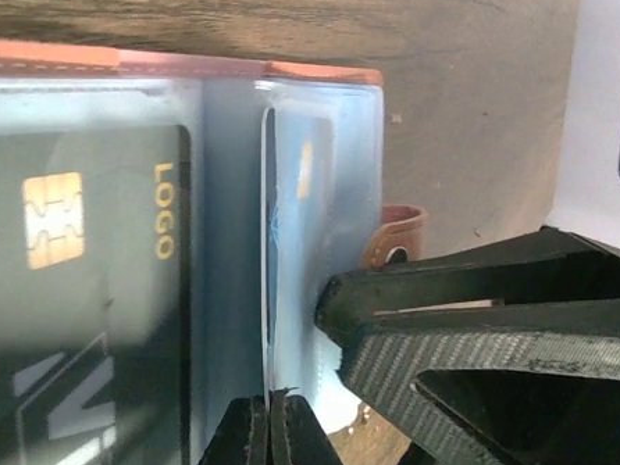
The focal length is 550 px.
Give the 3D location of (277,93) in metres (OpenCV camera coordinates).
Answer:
(-0.006, -0.027, 0.105)

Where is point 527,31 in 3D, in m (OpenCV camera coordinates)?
(0.137, -0.128, 0.355)

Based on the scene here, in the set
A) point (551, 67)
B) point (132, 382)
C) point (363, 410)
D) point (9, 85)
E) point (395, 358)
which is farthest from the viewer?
point (551, 67)

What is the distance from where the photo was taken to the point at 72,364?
6.8cm

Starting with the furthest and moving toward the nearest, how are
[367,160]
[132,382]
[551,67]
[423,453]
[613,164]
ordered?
[613,164] → [551,67] → [423,453] → [367,160] → [132,382]

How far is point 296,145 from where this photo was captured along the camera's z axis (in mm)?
111

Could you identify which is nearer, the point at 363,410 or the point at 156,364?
the point at 156,364

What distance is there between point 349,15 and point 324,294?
0.243 feet

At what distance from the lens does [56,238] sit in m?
0.064

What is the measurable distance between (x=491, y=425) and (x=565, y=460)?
17 millimetres

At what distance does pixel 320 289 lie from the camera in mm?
131

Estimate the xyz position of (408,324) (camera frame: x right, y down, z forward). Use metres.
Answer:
(0.020, 0.019, 0.115)

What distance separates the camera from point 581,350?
0.111 metres

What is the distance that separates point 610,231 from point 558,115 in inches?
7.52

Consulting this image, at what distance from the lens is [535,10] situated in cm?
36.7

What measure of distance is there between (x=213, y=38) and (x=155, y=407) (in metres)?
0.066

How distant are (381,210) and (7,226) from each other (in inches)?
4.75

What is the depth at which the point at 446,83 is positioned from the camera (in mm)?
227

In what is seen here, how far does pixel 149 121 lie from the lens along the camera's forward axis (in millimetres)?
77

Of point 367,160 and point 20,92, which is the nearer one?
point 20,92

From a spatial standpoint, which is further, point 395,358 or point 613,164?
point 613,164

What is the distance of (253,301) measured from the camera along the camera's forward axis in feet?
0.331

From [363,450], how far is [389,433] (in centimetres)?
2.8
